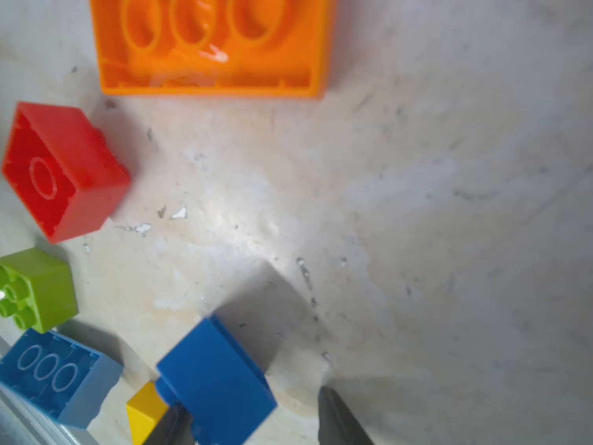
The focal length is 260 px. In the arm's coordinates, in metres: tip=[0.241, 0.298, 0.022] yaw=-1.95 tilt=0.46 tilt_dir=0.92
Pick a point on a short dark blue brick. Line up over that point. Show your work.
Short dark blue brick: at (217, 383)
Going straight down, the gripper lands at: (260, 396)
Offset right in the picture ≈ -0.010 m
Offset up in the picture ≈ 0.013 m
Picture right, in the arm's axes = (cos(yaw), sin(yaw)) = (cos(-1.95), sin(-1.95)) = (-0.370, -0.929)
Picture up, in the arm's axes = (-sin(yaw), cos(yaw)) = (0.929, -0.370)
Move = offset right × picture right + offset up × picture up = -0.010 × (-0.370, -0.929) + 0.013 × (0.929, -0.370) = (0.016, 0.004) m
New position = tip + move = (0.241, 0.298) + (0.016, 0.004) = (0.257, 0.302) m
Distance to move = √(0.016² + 0.004²) = 0.016 m
Lined up before the move (within 0.02 m)? 0.016 < 0.02, so yes
